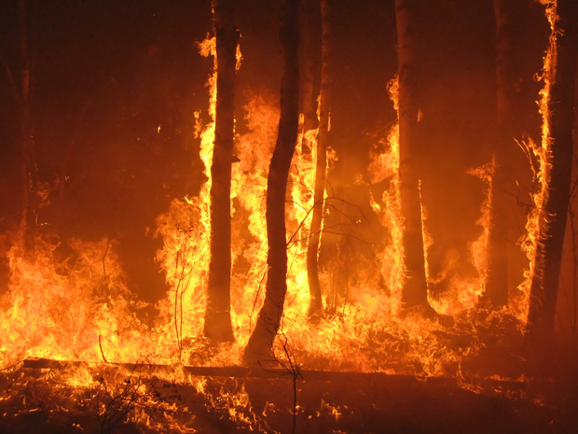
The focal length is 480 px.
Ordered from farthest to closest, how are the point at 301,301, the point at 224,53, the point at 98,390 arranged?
1. the point at 301,301
2. the point at 224,53
3. the point at 98,390

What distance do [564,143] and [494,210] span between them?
12.9 feet

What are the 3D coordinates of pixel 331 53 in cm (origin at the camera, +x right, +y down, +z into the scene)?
(106, -407, 1187)

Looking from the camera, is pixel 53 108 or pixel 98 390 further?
pixel 53 108

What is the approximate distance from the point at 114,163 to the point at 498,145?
11.4 m

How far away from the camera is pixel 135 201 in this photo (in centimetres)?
1563

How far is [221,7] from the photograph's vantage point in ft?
29.8

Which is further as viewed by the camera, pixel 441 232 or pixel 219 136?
pixel 441 232

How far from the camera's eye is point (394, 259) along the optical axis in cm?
1229

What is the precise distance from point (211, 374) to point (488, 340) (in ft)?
16.9

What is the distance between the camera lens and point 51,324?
394 inches

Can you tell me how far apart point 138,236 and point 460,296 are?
33.1 ft

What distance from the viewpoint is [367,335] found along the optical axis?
9.48m

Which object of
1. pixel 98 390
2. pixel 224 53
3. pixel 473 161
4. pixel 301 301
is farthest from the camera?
pixel 473 161

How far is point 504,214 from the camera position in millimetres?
11252

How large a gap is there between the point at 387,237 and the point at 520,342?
6533 millimetres

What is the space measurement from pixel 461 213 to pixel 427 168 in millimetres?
1794

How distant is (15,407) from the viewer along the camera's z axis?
679 cm

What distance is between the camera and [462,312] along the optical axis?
10887 mm

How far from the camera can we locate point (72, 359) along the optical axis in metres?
8.26

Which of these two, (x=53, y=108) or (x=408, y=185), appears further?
(x=53, y=108)

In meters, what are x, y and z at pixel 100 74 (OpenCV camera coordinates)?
(-5.89, -4.46, 15.01)

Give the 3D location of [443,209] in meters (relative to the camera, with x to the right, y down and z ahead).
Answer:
(4.90, -0.24, 15.00)
